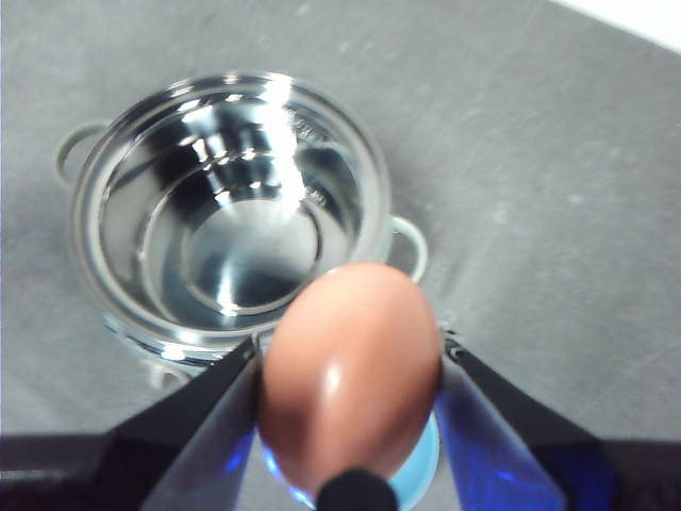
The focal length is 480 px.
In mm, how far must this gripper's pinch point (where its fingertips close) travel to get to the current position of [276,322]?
207

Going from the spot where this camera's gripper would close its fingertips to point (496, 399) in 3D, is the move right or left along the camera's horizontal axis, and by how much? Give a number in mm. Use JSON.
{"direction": "right", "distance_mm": 29}

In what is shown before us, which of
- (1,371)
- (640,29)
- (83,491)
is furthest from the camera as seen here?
(640,29)

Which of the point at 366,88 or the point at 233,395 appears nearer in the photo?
the point at 233,395

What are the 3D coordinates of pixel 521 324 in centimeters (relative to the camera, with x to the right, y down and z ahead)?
(16.8, 6.8, 46.7)

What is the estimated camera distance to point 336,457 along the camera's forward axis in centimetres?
9.7

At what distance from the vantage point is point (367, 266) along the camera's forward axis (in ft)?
0.40

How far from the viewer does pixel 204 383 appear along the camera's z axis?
99 mm

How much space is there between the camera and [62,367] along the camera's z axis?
1.425 ft

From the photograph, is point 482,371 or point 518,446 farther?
point 482,371

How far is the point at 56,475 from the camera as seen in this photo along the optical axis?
0.172 ft

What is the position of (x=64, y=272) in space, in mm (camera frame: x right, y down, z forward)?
(-277, 18, 469)

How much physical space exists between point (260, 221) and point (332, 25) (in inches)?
11.84

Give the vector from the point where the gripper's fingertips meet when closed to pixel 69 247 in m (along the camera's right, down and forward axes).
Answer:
(-0.194, -0.030, 0.202)

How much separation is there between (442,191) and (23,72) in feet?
1.66

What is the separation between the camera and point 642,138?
0.56 metres

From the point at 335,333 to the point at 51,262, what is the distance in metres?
0.47

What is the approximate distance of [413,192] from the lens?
0.52 meters

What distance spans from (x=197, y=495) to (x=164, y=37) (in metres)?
0.63

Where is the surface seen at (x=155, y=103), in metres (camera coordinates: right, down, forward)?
(-0.156, -0.122, 0.390)

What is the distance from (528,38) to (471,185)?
0.23 meters

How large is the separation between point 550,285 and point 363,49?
1.173ft

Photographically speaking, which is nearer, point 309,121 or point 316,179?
point 309,121

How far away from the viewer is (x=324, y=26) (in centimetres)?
60.9

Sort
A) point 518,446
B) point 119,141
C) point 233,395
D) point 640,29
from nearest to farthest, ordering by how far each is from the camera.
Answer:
point 518,446 → point 233,395 → point 119,141 → point 640,29

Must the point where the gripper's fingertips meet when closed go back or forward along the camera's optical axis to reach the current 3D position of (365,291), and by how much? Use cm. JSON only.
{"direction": "back", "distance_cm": 2.2}

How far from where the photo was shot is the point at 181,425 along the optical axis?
0.272 ft
